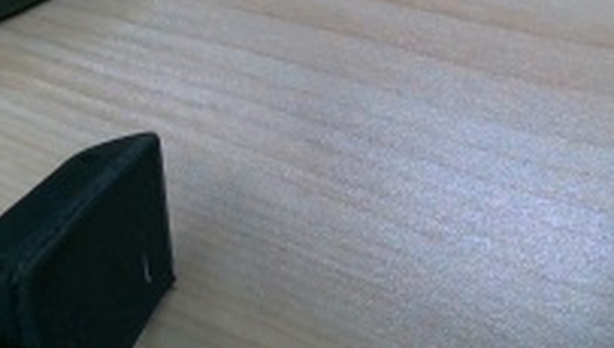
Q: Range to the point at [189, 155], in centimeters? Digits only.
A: 11.2
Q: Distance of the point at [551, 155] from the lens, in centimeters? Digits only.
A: 10.6
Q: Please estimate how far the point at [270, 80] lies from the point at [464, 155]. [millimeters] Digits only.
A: 36
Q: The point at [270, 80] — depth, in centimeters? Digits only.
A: 11.7
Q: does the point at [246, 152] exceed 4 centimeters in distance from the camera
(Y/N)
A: Y
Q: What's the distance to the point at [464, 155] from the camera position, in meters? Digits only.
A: 0.107
